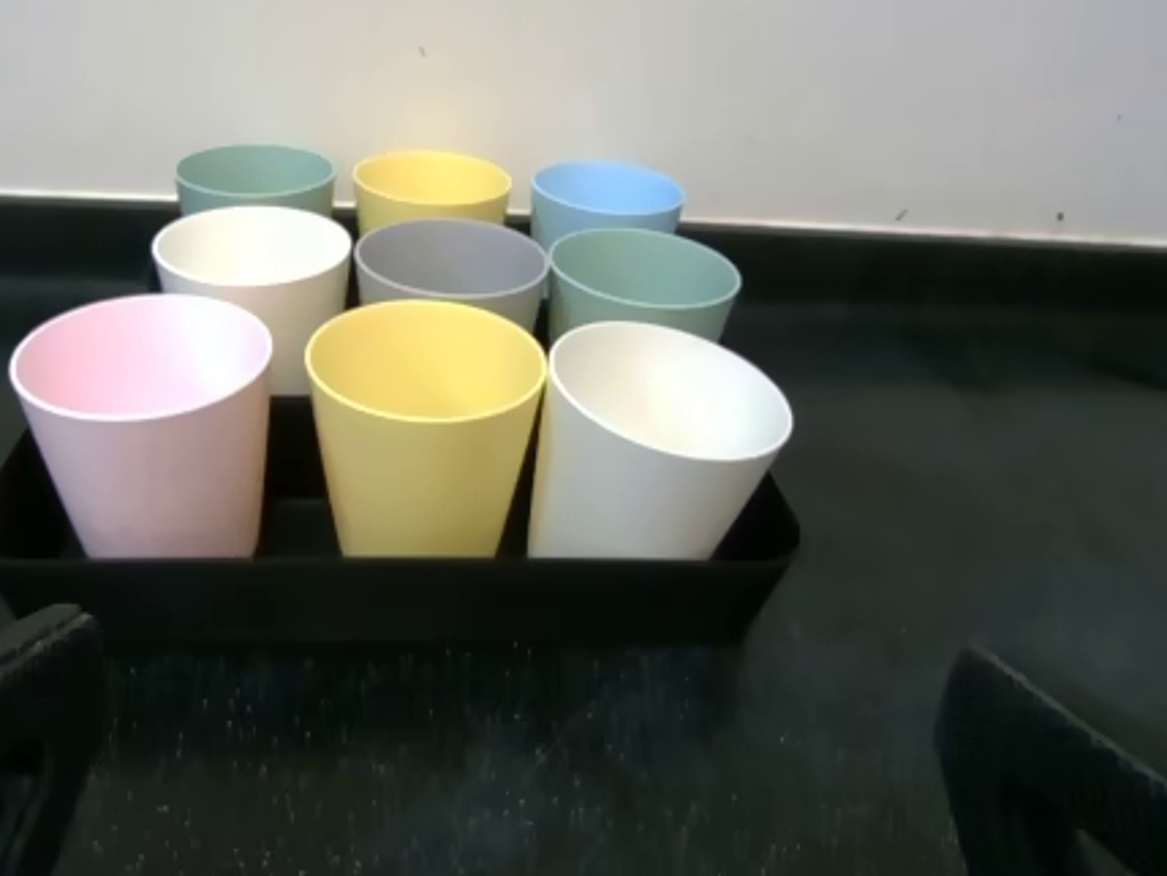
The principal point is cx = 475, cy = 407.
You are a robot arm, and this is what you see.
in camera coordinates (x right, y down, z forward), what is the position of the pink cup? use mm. [-89, 5, 235]
